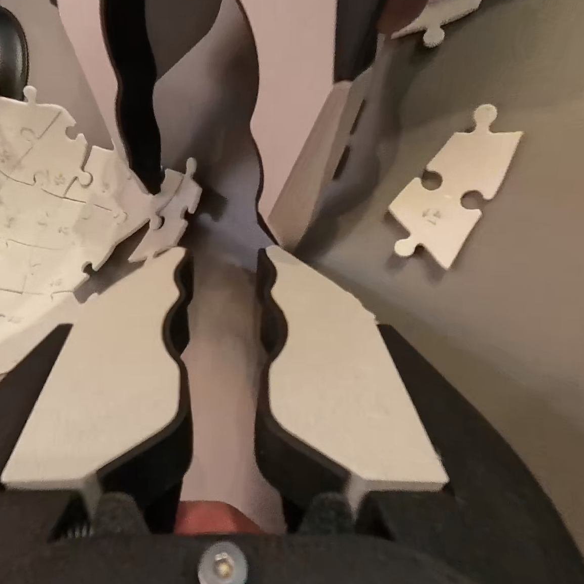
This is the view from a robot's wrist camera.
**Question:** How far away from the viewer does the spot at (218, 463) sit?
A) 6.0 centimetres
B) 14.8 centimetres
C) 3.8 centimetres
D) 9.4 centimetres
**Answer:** B

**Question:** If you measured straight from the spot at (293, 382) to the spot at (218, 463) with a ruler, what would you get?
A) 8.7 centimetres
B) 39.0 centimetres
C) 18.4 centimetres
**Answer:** A

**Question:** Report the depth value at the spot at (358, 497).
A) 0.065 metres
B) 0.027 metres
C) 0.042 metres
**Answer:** A

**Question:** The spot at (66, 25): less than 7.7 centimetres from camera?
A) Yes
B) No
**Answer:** B

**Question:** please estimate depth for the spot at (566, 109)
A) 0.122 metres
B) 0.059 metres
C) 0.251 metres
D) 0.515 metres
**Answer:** A

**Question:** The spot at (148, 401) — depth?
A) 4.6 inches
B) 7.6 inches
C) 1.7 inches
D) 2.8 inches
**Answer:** D

